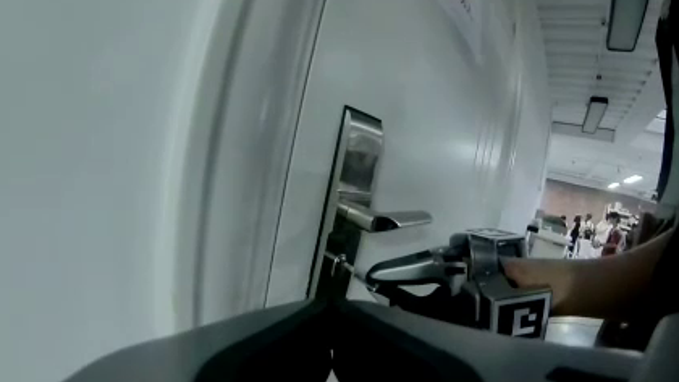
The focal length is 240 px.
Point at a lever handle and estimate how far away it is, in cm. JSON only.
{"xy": [361, 217], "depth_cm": 28.9}
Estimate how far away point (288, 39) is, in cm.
21.3
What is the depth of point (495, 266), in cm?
21.2
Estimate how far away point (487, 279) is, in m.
0.20
